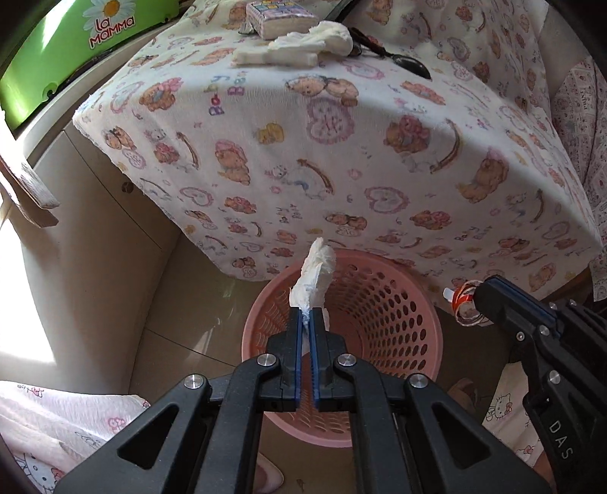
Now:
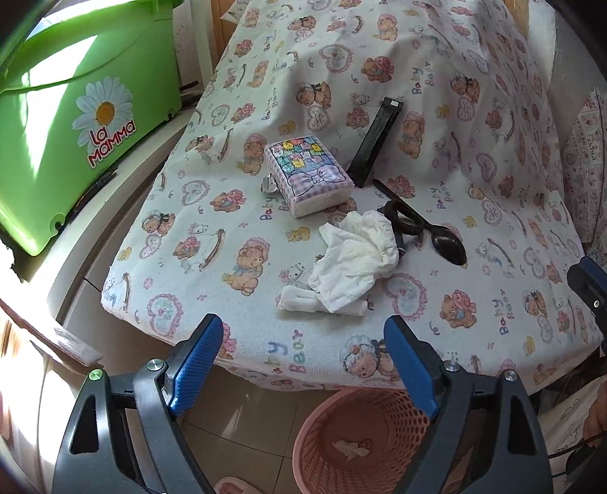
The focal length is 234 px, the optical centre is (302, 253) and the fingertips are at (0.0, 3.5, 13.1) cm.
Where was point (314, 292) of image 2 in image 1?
[267, 47]
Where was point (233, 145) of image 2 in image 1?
[220, 11]
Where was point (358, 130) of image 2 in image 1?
[332, 2]
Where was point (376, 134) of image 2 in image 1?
[346, 2]
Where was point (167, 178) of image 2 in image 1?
[158, 39]
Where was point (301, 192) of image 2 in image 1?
[271, 16]
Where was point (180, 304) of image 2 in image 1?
[143, 82]
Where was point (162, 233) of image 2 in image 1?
[143, 64]
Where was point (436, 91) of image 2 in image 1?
out of view
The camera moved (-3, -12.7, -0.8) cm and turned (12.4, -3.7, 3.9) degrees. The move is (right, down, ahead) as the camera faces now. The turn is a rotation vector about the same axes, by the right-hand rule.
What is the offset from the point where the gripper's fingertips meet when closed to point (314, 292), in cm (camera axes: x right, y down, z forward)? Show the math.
In image 1: (267, 47)
Lens distortion: too large to triangulate
Depth by eye ≈ 14.3 cm
Right of the camera = (x − centre x) × depth ÷ focal length = (314 − 302) × 14.3 ÷ 234 = 0.7 cm
Down from the camera = (y − centre y) × depth ÷ focal length = (292 − 253) × 14.3 ÷ 234 = 2.4 cm
From the fingertips = (right, down, depth) − fingertips = (0.7, 2.4, 14.3) − (0.0, 3.5, 13.1) = (0.7, -1.1, 1.2) cm
Between the fingers? maybe
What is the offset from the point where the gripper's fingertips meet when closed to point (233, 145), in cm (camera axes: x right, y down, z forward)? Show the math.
In image 1: (220, 11)
Lens distortion: too large to triangulate
Depth by eye ≈ 21.5 cm
Right of the camera ≈ -7.1 cm
Down from the camera ≈ -11.1 cm
From the fingertips = (right, down, depth) − fingertips = (-7.1, -11.1, 21.5) − (0.0, 3.5, 13.1) = (-7.1, -14.6, 8.4) cm
Between the fingers? no
